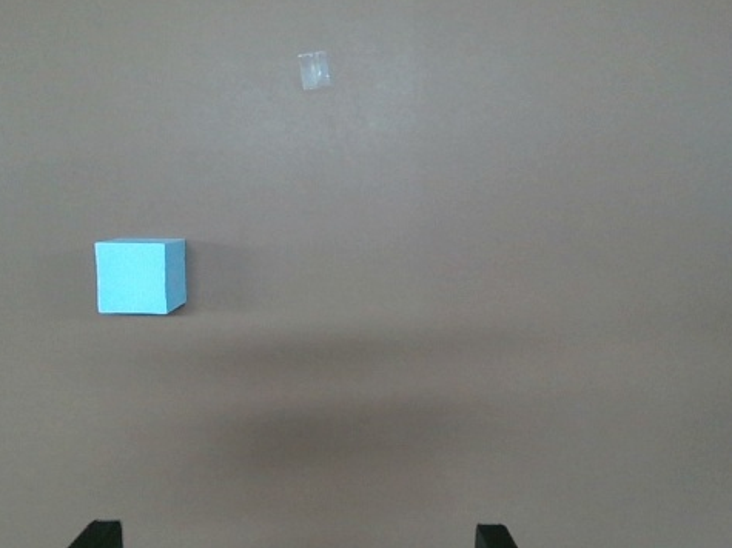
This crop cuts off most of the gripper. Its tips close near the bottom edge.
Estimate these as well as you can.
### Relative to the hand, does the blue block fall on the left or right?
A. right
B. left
B

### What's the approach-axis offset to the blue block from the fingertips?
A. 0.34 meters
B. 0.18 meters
A

